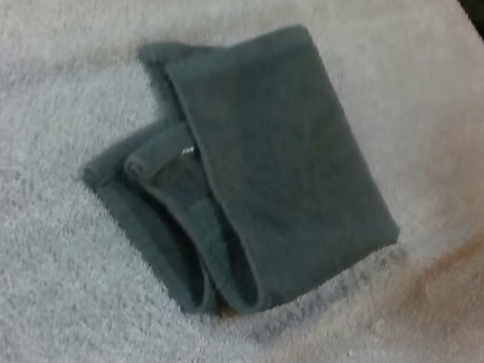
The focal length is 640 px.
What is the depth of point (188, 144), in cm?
34.5
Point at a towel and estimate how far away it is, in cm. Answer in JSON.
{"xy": [245, 197], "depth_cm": 35.6}
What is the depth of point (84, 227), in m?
0.299
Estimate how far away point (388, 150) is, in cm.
44.5
